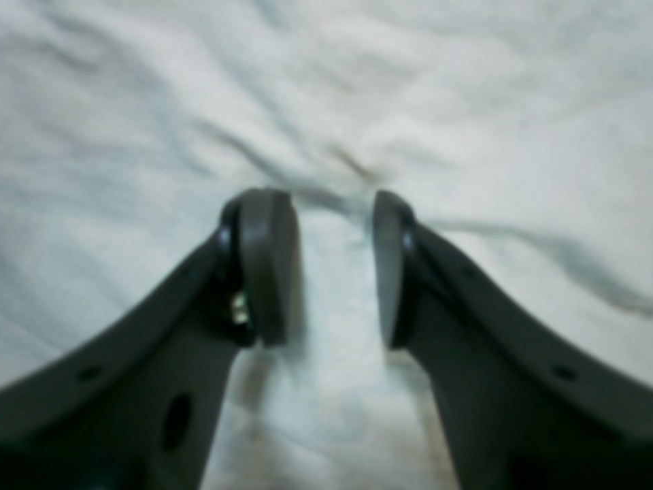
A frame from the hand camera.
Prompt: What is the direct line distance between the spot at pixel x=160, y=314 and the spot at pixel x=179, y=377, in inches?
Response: My estimate is 0.5 inches.

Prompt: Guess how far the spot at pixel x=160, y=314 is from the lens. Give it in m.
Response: Maybe 0.074 metres.

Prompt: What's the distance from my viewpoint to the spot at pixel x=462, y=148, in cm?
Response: 12.5 centimetres.

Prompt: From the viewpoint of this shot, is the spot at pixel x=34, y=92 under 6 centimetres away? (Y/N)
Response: N.

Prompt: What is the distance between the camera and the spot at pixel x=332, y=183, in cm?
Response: It's about 12.7 centimetres away.

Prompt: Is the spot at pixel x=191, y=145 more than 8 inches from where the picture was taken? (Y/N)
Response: N.

